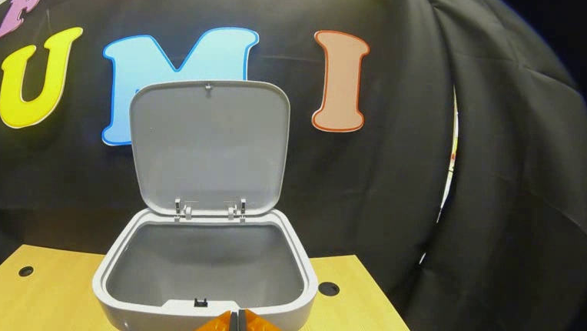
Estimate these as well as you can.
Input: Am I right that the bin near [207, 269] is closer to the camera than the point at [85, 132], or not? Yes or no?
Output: yes
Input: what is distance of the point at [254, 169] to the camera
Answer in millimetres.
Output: about 293 millimetres
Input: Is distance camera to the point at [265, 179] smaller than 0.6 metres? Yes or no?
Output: yes
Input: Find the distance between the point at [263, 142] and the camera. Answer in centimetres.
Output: about 28.3 centimetres
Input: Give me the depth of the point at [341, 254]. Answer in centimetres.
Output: about 67.5 centimetres
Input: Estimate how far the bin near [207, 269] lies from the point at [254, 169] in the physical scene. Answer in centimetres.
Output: about 19.2 centimetres
